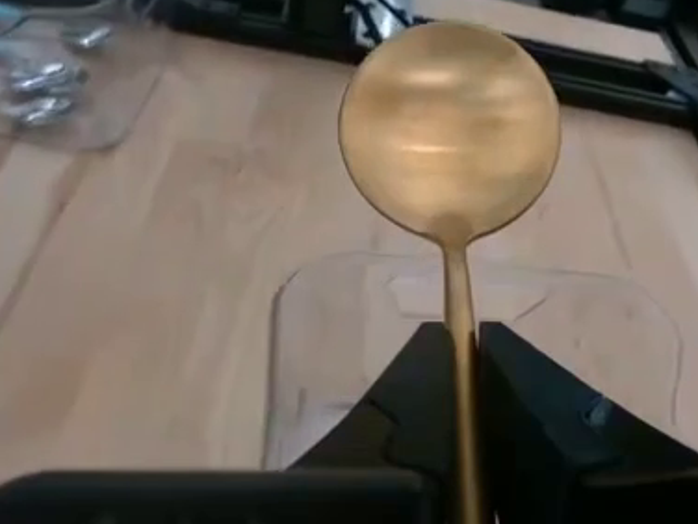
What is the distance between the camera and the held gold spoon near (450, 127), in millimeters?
Looks like 126 mm.
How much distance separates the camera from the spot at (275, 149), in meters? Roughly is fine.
0.43 m from the camera.
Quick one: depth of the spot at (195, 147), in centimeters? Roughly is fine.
Maybe 42 cm.
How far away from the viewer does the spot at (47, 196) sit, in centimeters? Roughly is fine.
Depth: 38 cm.
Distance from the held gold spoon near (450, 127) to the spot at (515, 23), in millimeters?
Estimated: 538 mm.
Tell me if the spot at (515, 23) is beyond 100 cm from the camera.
no
